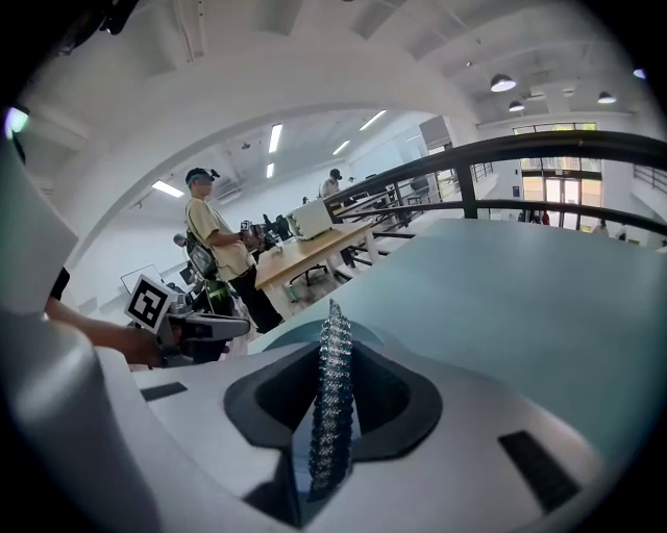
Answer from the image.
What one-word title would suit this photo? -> Robotics
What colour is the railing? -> Black
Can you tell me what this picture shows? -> A fisheye view from a gripper shows a shiny, ridged strip between its jaws, with people and tables in a bright white room beyond.
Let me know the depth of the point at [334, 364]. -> 8.8 centimeters
